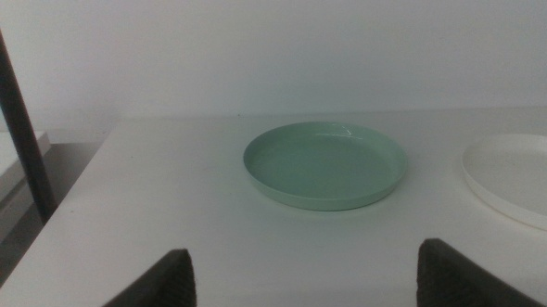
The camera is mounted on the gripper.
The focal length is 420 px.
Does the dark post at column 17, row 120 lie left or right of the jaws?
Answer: Left
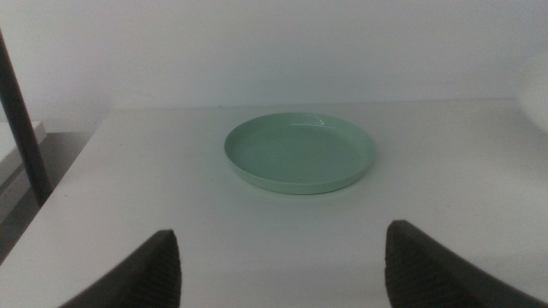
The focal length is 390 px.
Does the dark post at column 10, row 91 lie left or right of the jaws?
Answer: Left
